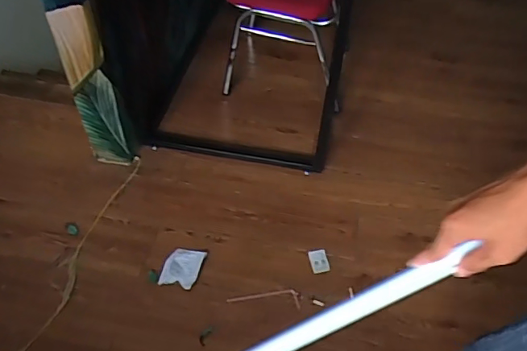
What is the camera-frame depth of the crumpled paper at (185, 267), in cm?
138.5
